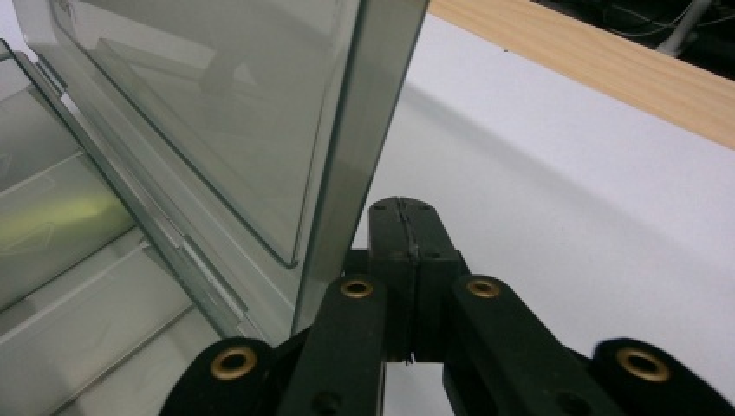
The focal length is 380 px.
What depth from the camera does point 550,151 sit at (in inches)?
6.82

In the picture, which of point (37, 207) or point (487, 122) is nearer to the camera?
point (37, 207)

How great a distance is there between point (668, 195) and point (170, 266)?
0.189 m

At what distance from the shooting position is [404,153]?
0.575ft

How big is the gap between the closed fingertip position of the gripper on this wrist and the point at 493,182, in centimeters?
7.1

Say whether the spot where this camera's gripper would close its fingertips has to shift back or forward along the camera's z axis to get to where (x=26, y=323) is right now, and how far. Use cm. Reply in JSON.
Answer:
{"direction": "back", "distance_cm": 2.1}

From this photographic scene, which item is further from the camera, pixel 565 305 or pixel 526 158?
pixel 526 158

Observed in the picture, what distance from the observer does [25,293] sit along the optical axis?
138 millimetres

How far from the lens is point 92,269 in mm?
145

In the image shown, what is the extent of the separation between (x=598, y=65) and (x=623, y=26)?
1.427 m

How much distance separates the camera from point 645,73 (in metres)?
0.238

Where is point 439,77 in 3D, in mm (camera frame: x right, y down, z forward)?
(40, -71, 206)

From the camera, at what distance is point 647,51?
0.824ft

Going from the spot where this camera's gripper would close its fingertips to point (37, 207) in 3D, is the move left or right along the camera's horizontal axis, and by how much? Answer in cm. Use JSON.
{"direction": "left", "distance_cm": 11.7}

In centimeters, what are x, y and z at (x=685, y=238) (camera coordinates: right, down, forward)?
(12.4, 1.2, 14.6)

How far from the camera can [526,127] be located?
0.183 m

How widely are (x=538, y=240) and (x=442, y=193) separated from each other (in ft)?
0.138

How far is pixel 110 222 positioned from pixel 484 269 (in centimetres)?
14.5

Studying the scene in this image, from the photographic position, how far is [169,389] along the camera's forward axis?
0.120 metres

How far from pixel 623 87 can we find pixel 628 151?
86 millimetres

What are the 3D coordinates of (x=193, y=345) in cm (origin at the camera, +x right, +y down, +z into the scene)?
(-5.9, 4.7, 12.7)

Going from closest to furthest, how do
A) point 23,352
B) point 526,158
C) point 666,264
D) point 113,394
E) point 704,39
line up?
point 23,352 → point 113,394 → point 666,264 → point 526,158 → point 704,39

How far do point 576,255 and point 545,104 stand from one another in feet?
0.284

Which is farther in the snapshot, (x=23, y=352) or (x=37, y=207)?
(x=37, y=207)

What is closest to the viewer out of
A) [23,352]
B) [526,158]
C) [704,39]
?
[23,352]

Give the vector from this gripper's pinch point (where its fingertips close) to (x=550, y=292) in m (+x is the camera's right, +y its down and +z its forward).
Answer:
(0.057, 0.024, 0.023)

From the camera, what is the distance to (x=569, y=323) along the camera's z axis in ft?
0.423
